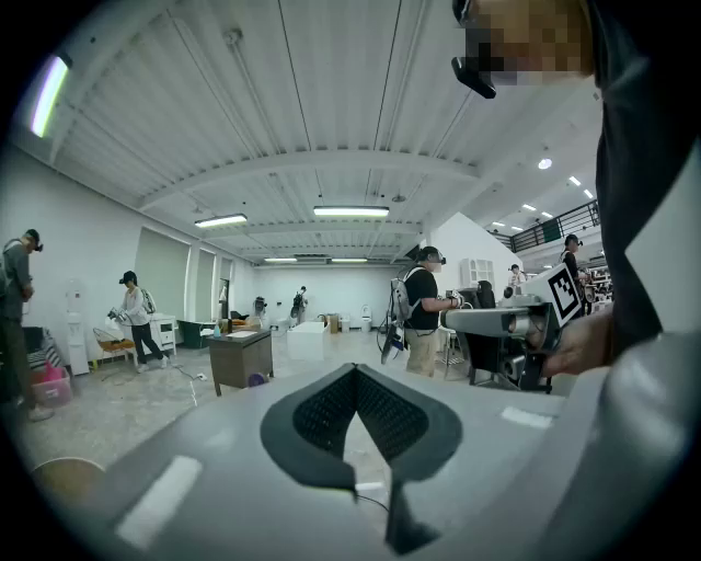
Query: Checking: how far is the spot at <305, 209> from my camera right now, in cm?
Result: 288.4 centimeters
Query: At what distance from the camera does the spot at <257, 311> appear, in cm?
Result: 509.0 centimeters
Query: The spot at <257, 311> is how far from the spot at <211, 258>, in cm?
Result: 224.9 centimeters
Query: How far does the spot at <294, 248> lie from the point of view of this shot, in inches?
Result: 197.6 inches
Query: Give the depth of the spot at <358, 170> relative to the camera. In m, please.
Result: 1.894 meters
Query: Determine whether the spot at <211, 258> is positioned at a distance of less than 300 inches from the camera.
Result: yes
